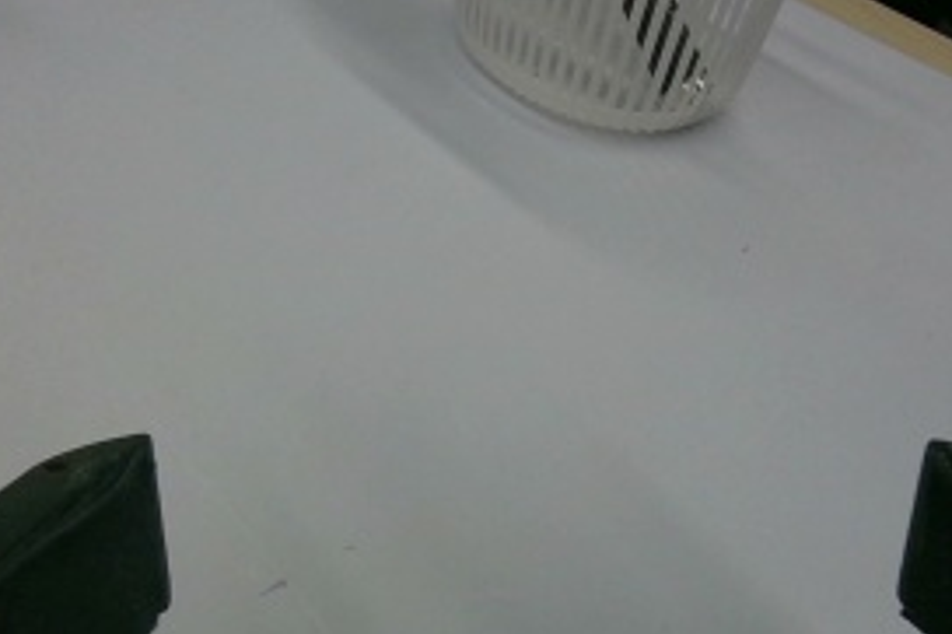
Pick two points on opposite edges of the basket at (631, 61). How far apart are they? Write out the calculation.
Actual size: about 10.2 cm
Opposite edges: (481, 64), (750, 64)
Size in pixels = 750 - 481 = 269 px
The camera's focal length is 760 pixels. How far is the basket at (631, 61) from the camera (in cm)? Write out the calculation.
Distance = focal length * actual size / size in pixels = 760 * 10.2 / 269 = 28.8 cm
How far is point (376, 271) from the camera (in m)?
0.236
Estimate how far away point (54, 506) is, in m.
0.069
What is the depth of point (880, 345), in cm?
24.0
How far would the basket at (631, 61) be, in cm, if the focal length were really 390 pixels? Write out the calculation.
Distance = focal length * actual size / size in pixels = 390 * 10.2 / 269 = 14.8 cm
